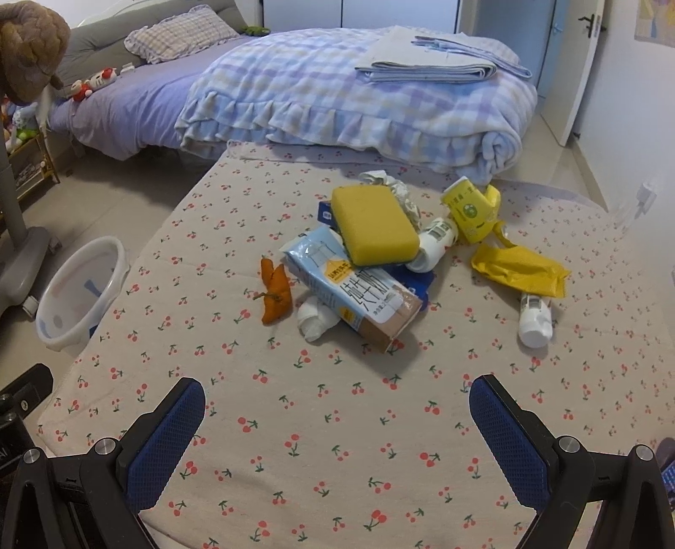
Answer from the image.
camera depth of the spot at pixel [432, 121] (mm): 372
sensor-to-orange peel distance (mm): 283
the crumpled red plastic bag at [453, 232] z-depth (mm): crumpled red plastic bag not found
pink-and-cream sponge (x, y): not in view
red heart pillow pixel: no red heart pillow visible
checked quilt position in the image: [358, 93]
